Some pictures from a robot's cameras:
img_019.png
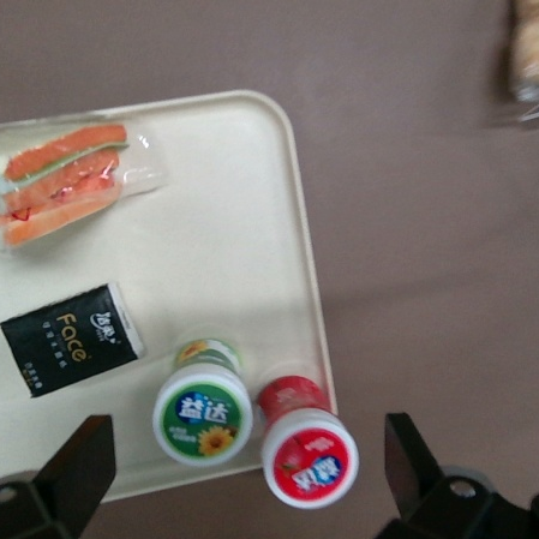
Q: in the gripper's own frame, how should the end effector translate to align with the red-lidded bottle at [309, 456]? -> right 24mm and down 74mm
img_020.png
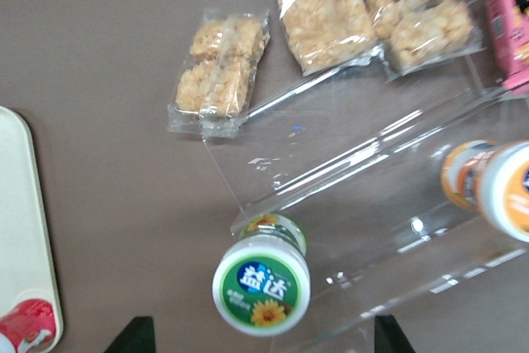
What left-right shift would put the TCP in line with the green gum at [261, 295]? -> left 7mm
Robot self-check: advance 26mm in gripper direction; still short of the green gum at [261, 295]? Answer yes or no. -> yes
